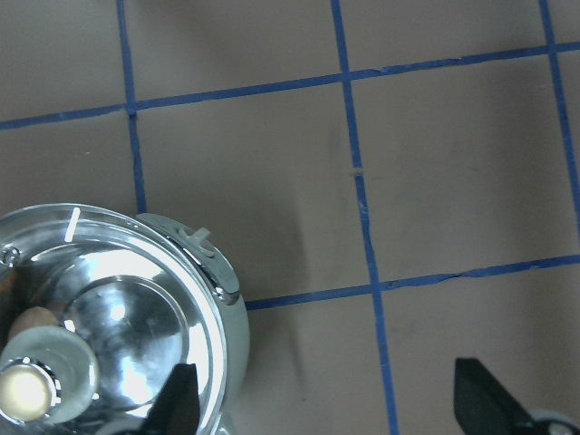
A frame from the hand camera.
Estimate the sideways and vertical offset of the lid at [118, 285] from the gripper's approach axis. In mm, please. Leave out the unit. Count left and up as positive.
184, -31
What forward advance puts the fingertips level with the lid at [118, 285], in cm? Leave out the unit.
25.1
